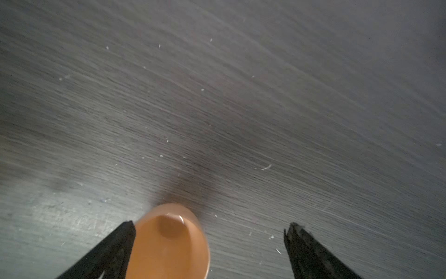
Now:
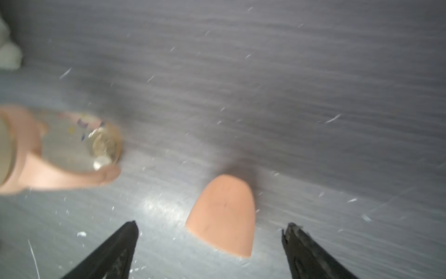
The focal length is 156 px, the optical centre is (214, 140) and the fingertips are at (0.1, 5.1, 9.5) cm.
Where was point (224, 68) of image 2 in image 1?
[174, 95]
